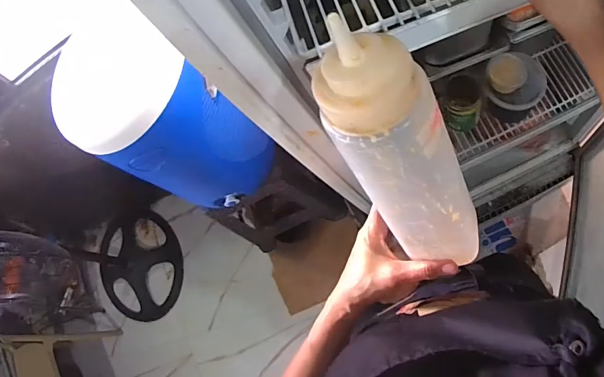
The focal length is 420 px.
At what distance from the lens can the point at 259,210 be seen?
1.597m

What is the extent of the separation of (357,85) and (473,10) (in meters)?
0.176

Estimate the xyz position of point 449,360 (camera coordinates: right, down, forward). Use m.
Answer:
(0.089, 0.119, 0.247)

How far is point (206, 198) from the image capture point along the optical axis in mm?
1028

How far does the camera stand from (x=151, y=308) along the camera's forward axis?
180.8 centimetres

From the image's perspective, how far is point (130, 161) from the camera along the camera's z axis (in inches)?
28.95

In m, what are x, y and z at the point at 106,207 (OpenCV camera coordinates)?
(-0.944, 0.131, 1.838)

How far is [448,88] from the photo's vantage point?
68.7cm

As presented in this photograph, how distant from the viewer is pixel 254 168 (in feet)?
3.445

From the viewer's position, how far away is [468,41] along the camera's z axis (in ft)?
2.079

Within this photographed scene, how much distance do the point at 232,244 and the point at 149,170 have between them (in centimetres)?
89.8

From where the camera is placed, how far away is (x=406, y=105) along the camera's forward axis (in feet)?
0.676

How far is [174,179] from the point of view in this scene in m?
0.875

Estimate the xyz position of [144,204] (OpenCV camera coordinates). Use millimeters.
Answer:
(-771, 105, 1922)
